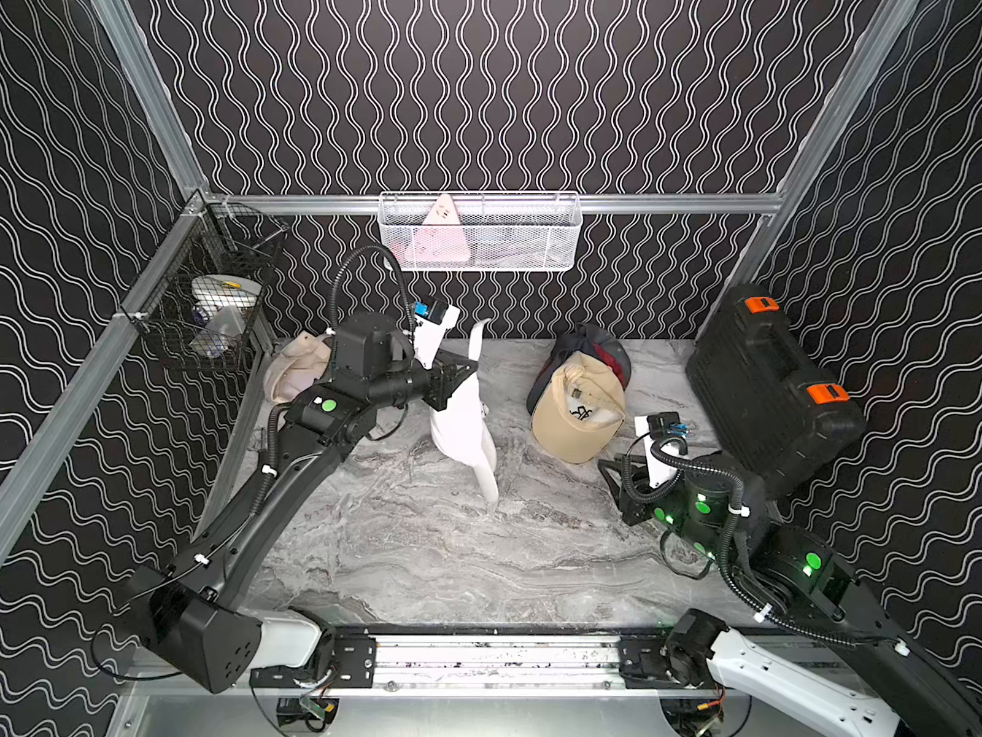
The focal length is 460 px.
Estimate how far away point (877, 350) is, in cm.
113.8
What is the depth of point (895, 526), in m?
0.696
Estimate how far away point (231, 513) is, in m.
0.441
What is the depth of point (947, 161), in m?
0.627
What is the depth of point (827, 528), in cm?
82.7
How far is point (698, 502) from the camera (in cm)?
47.4
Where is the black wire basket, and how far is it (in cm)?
(210, 291), 81.1 cm
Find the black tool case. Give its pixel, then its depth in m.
(751, 371), 0.891 m
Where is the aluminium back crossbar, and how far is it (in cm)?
(216, 203), 92.9 cm
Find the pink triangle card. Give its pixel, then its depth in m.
(428, 244), 0.893 m
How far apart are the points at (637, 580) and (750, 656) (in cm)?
24.6
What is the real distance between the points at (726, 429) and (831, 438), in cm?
24.9
